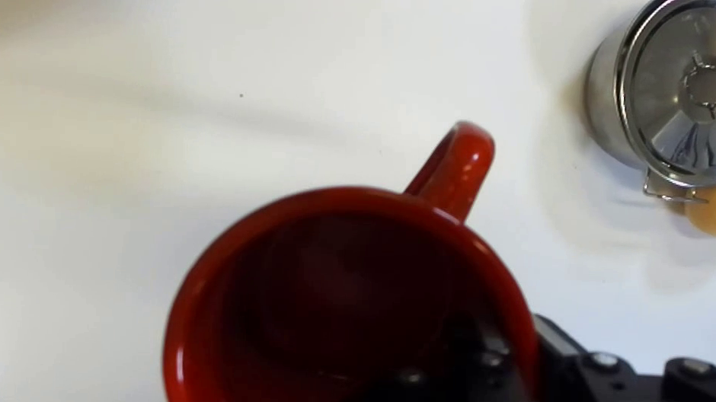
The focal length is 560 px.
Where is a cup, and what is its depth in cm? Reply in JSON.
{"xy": [324, 290], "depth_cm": 18.6}
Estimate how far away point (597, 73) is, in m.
0.307
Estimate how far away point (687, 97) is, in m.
0.293
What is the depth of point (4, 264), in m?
0.272
